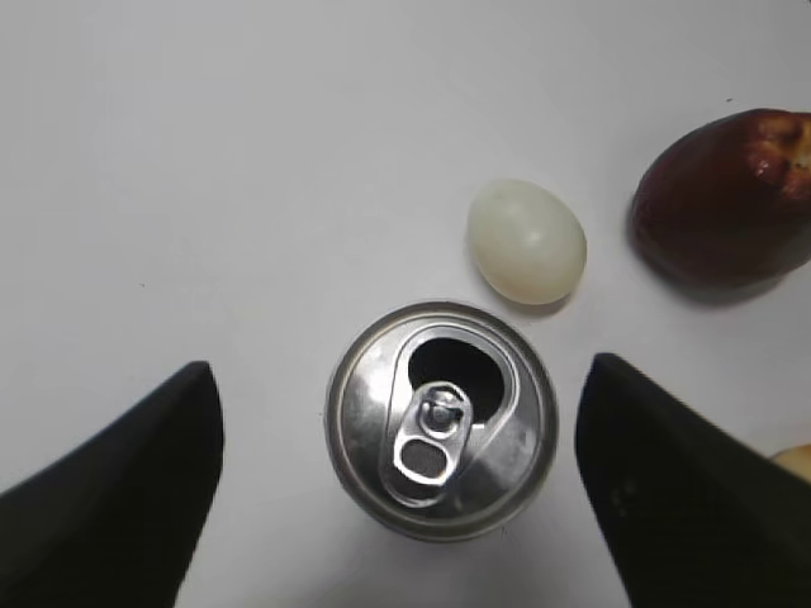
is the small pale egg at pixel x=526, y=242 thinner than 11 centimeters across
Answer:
yes
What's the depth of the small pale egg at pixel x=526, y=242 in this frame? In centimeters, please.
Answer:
22.8 centimeters
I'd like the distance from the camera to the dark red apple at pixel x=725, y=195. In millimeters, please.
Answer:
211 millimeters
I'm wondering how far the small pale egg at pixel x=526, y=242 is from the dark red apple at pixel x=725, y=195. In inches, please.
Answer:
2.6 inches
